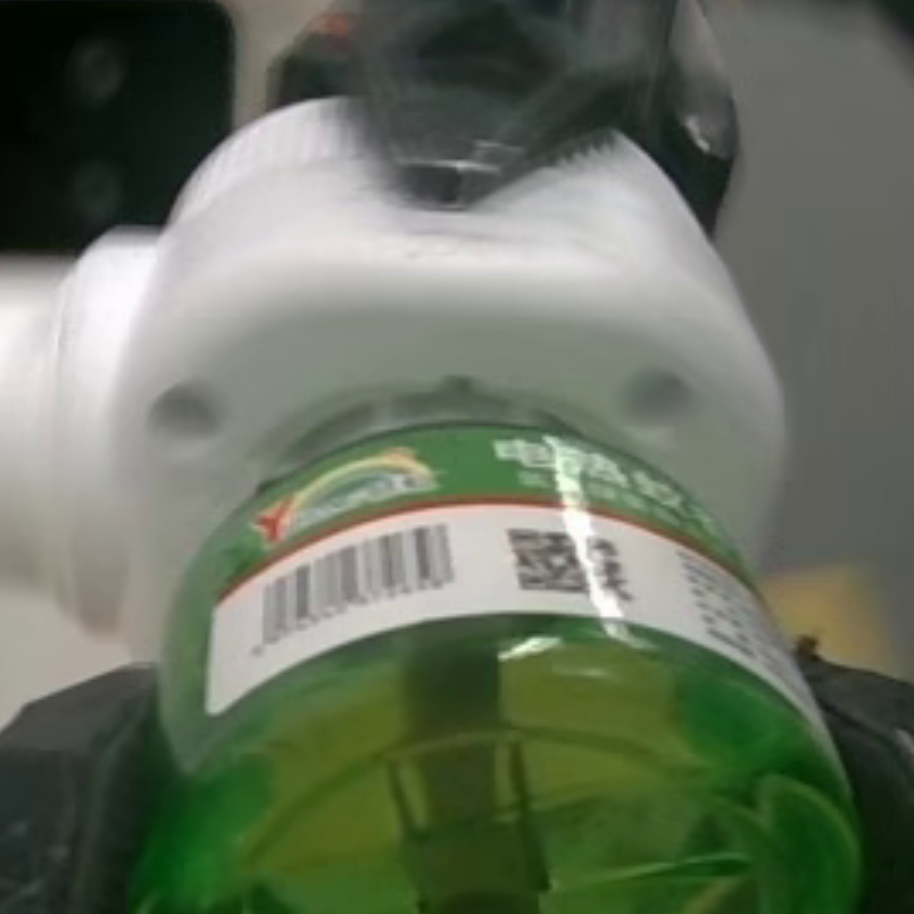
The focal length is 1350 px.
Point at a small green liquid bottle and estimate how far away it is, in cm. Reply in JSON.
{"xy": [496, 871], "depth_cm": 7.5}
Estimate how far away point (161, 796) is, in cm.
7.8
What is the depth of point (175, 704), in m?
0.08
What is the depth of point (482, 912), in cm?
7.6
